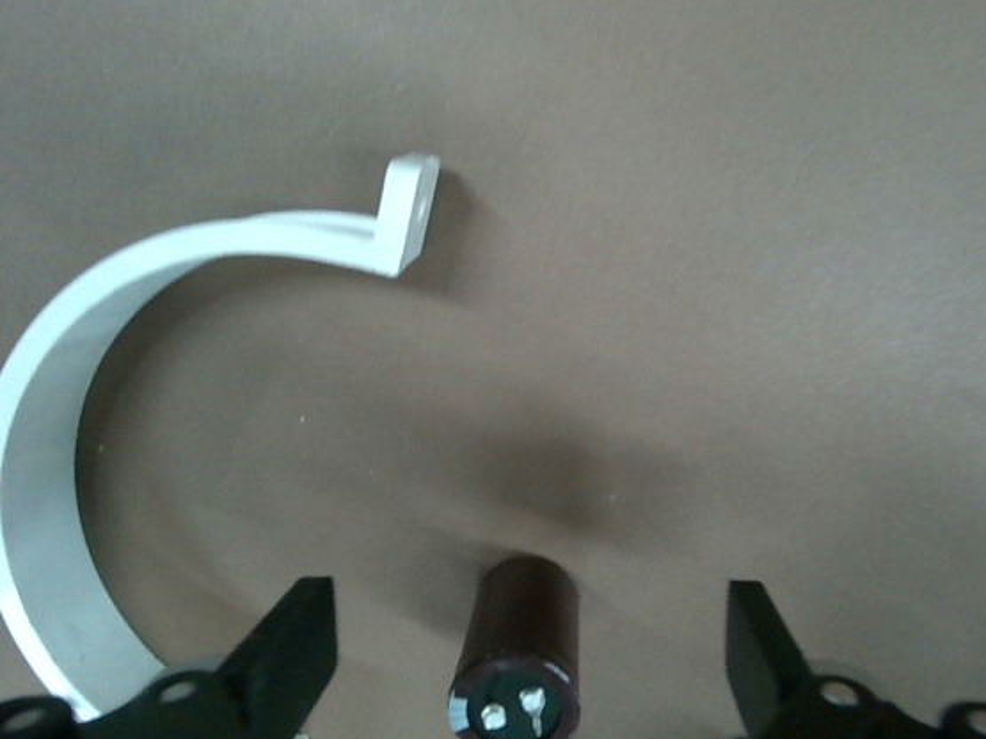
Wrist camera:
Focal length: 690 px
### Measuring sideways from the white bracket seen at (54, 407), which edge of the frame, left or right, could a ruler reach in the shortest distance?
left

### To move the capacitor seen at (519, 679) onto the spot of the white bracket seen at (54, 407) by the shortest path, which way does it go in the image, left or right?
left

